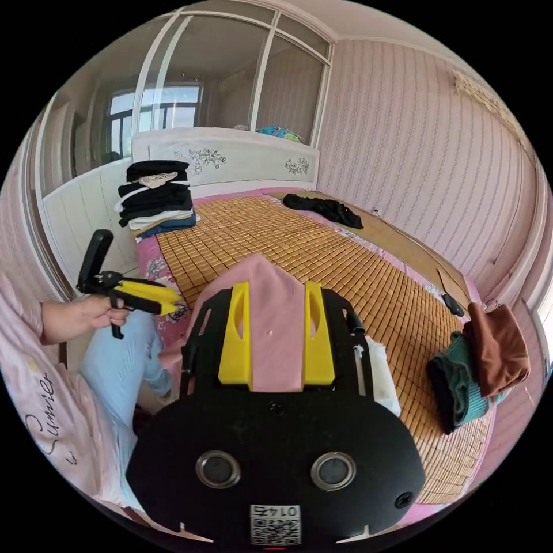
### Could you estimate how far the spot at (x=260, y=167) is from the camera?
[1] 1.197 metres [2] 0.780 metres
1

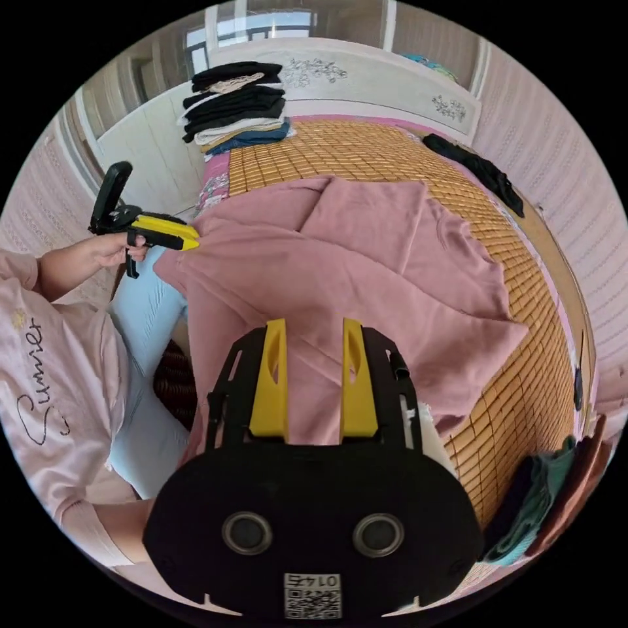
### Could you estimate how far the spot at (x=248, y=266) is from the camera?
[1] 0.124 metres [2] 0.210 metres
2

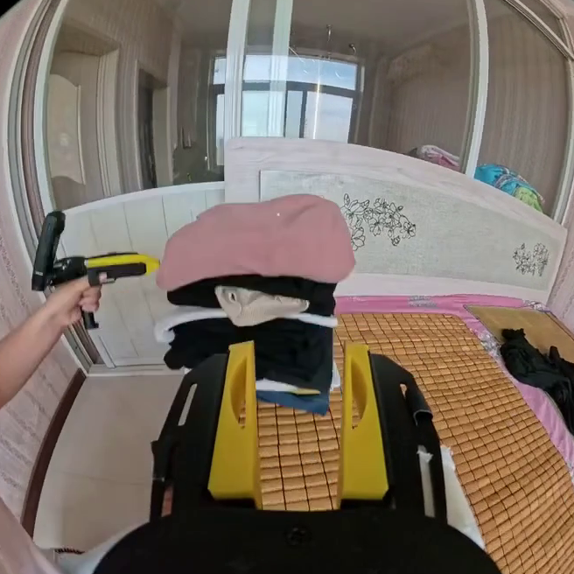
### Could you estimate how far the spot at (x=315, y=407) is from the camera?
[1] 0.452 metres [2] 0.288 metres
1

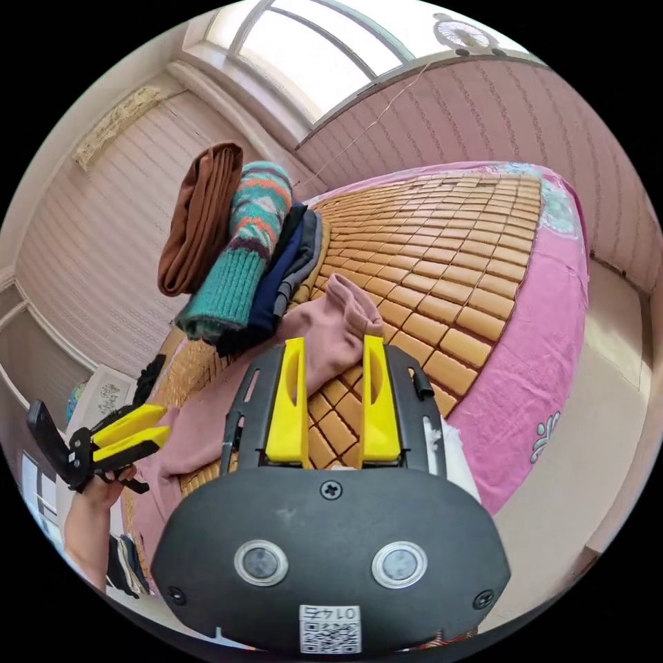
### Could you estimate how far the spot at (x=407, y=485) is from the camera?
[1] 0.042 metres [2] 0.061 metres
1

